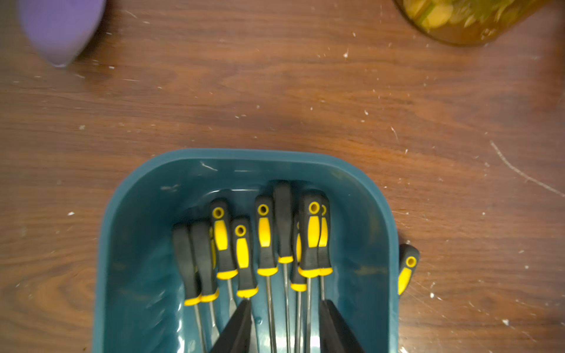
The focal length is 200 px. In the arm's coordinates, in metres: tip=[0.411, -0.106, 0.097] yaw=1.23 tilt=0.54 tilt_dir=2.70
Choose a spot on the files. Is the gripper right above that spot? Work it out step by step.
Files: at (266, 239)
Spot straight below the gripper: (277, 264)
Offset right in the picture ≈ -0.010 m
Offset up in the picture ≈ 0.020 m
Picture right, in the arm's axes = (cos(yaw), sin(yaw)) = (cos(1.23), sin(1.23)) = (0.334, 0.942)
Picture up, in the arm's axes = (-sin(yaw), cos(yaw)) = (-0.942, 0.334)
Move = offset right × picture right + offset up × picture up = -0.010 × (0.334, 0.942) + 0.020 × (-0.942, 0.334) = (-0.022, -0.003) m
New position = tip + move = (0.411, -0.106) + (-0.022, -0.003) = (0.389, -0.109) m
Distance to move = √((-0.022)² + (-0.003)²) = 0.022 m
Lined up (within 0.02 m)? 0.022 ≥ 0.02, so no
